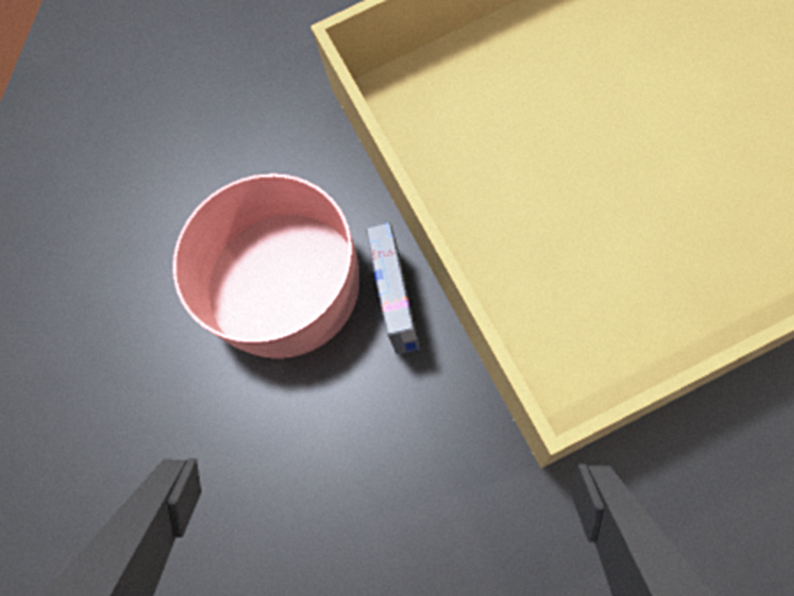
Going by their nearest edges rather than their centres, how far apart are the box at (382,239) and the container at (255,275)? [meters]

roughly 0.008 metres

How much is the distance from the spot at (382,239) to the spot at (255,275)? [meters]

roughly 0.080 metres

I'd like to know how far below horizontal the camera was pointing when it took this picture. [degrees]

roughly 67 deg

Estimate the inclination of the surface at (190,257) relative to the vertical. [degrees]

roughly 2 deg

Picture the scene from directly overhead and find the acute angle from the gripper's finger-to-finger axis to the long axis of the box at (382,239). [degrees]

roughly 78 deg

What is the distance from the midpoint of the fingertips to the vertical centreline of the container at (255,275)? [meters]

roughly 0.141 metres

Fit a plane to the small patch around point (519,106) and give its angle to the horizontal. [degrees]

roughly 0 deg

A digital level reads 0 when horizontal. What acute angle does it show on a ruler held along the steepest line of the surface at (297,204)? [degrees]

roughly 84 deg

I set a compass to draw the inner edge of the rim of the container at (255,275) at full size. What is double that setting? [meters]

roughly 0.086 metres

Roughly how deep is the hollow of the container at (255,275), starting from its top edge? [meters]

roughly 0.035 metres

